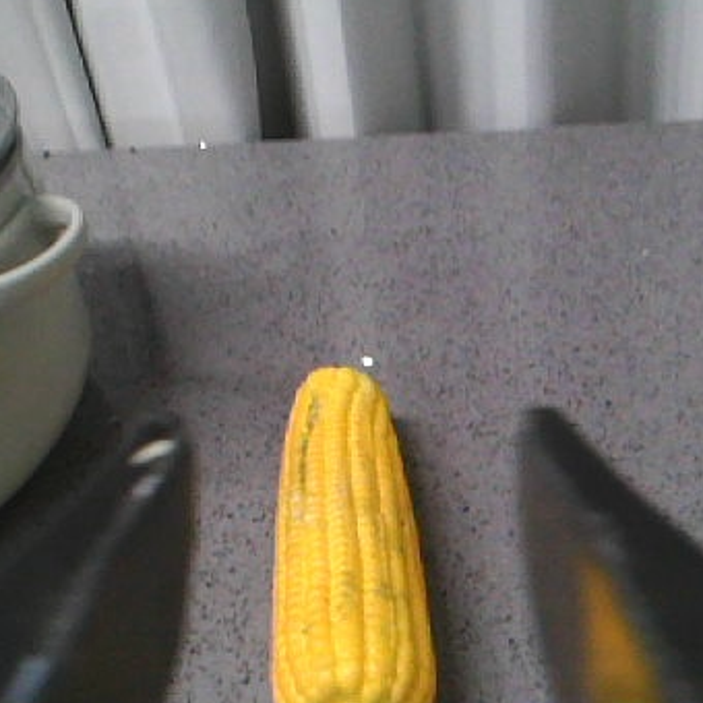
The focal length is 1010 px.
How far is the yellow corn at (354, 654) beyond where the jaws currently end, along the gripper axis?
129 mm
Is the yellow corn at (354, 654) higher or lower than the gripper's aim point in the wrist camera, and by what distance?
152 mm down
